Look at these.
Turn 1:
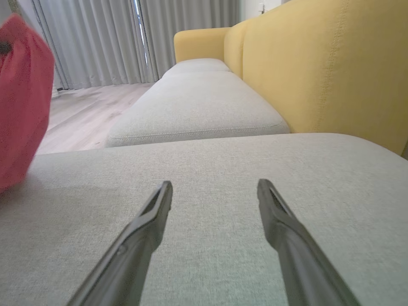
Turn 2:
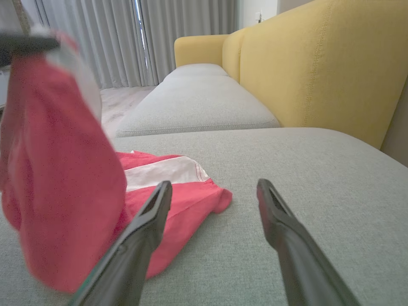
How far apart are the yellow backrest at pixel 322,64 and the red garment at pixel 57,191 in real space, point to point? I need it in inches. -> 25.4 inches
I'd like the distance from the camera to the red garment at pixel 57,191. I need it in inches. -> 6.1 inches
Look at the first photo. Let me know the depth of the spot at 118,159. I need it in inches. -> 14.3 inches
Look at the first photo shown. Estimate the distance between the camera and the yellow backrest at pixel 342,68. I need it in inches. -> 18.9 inches
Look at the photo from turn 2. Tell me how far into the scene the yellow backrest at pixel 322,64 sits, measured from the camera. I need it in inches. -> 22.1 inches
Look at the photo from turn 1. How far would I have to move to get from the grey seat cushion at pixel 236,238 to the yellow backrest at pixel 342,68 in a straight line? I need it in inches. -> 19.3 inches
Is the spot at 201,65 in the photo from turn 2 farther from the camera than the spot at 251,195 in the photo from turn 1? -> Yes
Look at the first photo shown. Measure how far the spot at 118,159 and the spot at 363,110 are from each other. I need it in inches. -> 22.8 inches
